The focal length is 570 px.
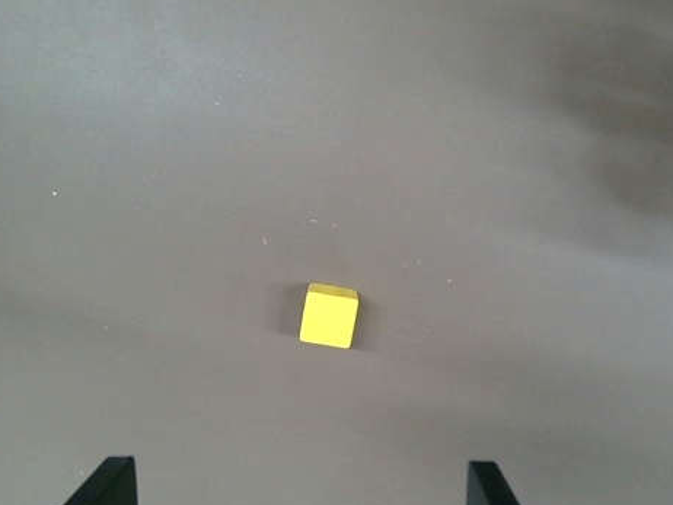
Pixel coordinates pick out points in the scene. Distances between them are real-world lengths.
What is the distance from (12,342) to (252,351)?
0.257 meters

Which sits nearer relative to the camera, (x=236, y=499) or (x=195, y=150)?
(x=195, y=150)

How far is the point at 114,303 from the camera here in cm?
58.9

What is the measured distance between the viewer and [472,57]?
54.6 centimetres

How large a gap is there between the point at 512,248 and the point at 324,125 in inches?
8.86

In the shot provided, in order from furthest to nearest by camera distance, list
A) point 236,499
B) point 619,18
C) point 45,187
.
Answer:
1. point 236,499
2. point 45,187
3. point 619,18

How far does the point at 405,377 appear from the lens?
591 millimetres

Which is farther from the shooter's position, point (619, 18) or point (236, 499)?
point (236, 499)

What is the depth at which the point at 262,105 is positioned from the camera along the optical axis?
55.8 cm

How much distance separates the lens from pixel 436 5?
0.541 m

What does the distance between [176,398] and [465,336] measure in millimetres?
313

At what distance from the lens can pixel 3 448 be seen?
615 mm

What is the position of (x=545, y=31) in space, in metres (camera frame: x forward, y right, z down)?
(0.541, 0.200, -0.212)

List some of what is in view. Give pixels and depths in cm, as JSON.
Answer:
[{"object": "block", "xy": [328, 316], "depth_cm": 53.5}]

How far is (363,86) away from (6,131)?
35.9 centimetres

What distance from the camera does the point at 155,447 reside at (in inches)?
24.01

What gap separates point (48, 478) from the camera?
24.35 inches

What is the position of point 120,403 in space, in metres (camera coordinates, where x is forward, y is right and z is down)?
(0.604, -0.233, 0.164)
